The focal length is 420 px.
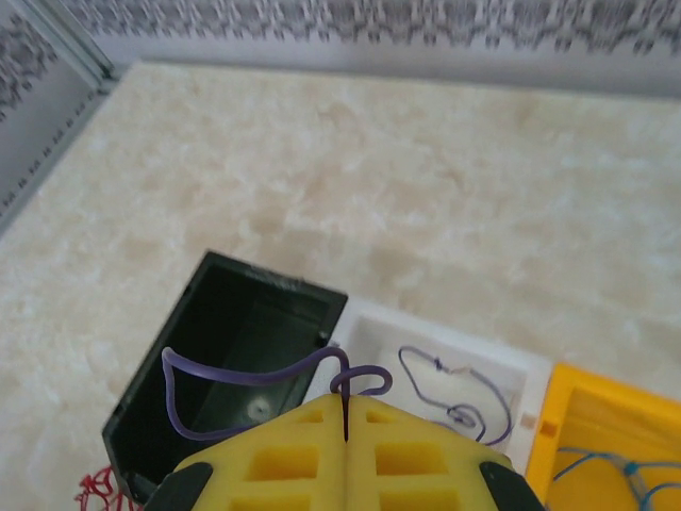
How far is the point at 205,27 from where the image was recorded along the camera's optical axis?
0.512 m

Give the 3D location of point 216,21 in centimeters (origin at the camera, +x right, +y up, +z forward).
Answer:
(-14.9, 28.6, 49.8)

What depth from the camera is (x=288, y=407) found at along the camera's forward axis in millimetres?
245

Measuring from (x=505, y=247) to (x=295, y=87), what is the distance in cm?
31.0

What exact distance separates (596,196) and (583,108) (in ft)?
0.312

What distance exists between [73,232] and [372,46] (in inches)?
15.71

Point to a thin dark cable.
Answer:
(360,368)

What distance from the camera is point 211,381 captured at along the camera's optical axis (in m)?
0.345

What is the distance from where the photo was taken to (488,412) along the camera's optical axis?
0.252 metres

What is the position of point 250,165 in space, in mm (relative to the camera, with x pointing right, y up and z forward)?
(-98, 102, 454)

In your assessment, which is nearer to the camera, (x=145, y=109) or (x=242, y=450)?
(x=242, y=450)

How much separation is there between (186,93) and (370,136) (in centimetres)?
27.9

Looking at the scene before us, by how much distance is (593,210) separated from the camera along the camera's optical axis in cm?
32.9

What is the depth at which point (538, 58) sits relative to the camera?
381mm

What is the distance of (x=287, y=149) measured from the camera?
45.0cm

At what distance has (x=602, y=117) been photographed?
36.4 centimetres

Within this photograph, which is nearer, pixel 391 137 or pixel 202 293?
pixel 202 293

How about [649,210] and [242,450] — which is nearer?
[242,450]
